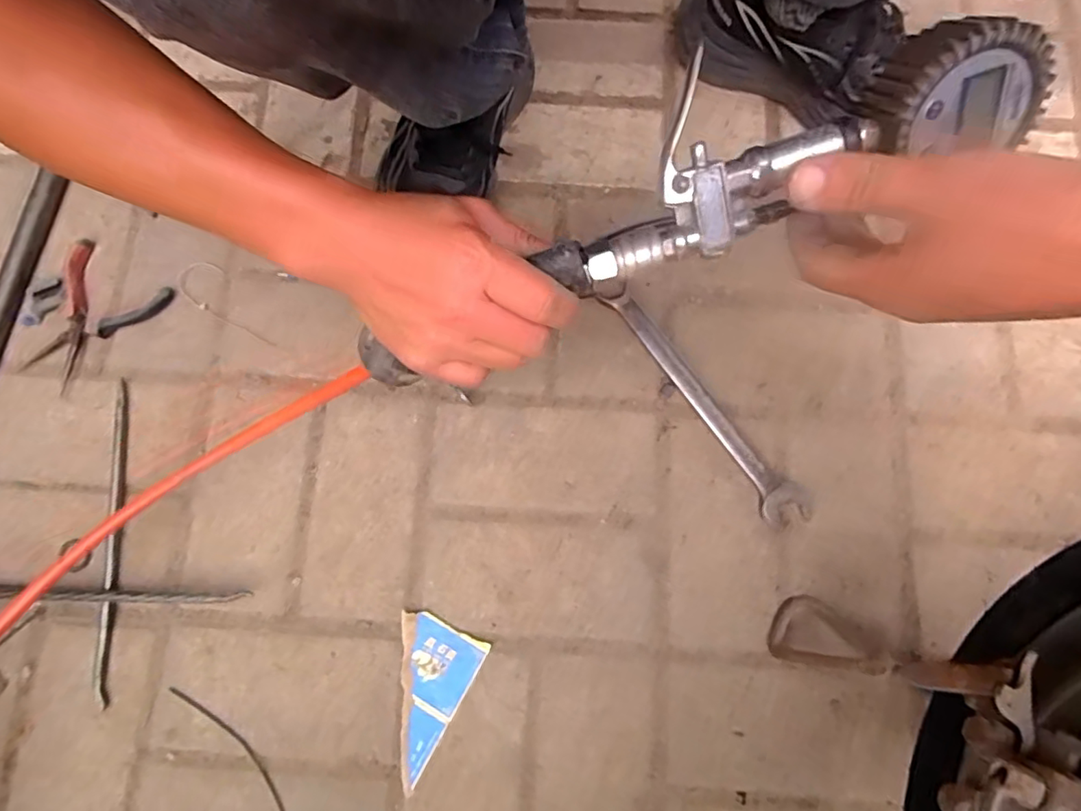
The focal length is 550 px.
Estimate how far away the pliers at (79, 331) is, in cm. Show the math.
Opposite edges: (18, 369), (175, 291)
Actual size across the line of sight: about 15.7 cm
Size in pixels = sqrt((175 - 18)^2 + (369 - 291)^2) = 175 px
Distance from the camera = focal length * actual size / size in pixels = 550 * 15.7 / 175 = 49.3 cm
